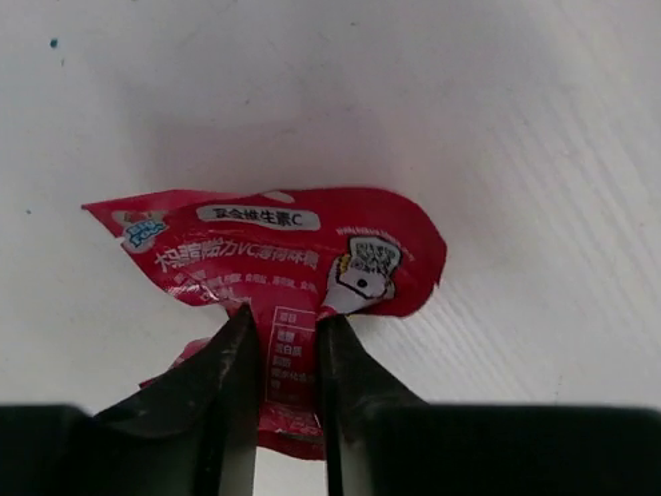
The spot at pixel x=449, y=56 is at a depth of 12.2 cm.
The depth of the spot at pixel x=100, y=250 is 16.0 cm.
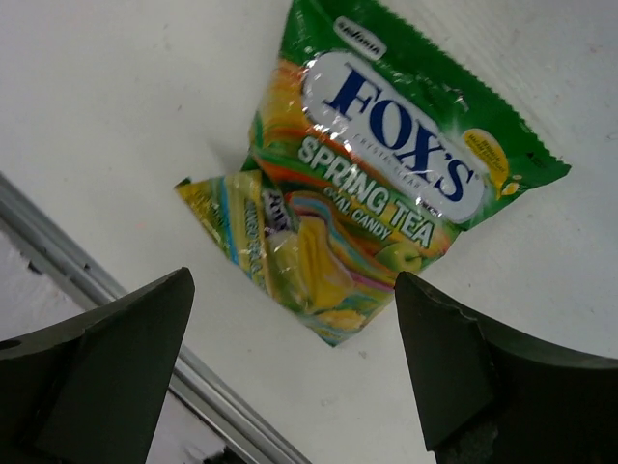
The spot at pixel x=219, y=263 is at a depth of 24.7 cm.
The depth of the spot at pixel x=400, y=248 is 16.6 cm.
